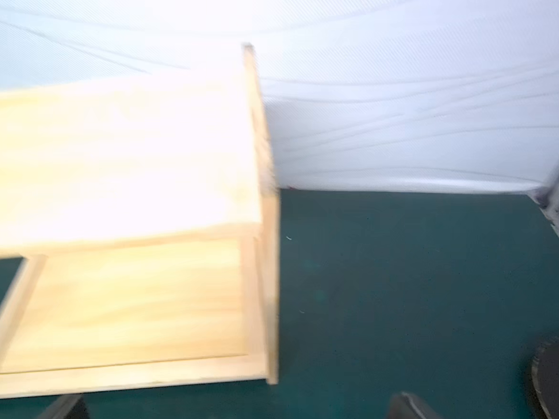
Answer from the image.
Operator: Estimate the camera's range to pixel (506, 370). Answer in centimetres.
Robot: 34.4 centimetres
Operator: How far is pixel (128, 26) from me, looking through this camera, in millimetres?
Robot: 374 millimetres
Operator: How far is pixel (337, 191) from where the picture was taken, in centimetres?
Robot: 52.5 centimetres
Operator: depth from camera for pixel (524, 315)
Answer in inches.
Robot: 15.4 inches
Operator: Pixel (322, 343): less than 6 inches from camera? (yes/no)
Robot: no
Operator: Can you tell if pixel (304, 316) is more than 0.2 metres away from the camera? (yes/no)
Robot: yes
